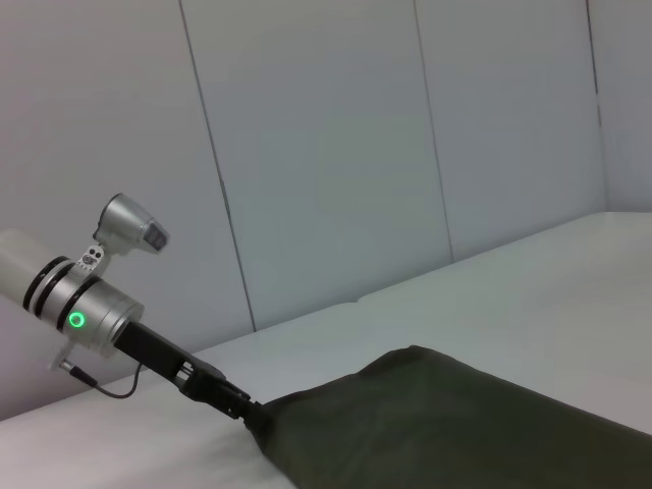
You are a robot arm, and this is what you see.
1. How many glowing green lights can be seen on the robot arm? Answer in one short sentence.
There is one glowing green light on the robot arm.
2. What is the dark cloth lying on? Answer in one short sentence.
The dark cloth is lying on a white surface.
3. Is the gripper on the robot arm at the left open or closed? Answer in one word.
Closed
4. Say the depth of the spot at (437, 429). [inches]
20.7
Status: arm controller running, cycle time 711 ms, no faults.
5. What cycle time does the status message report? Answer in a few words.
711 ms
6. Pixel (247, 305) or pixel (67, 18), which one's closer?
pixel (67, 18)
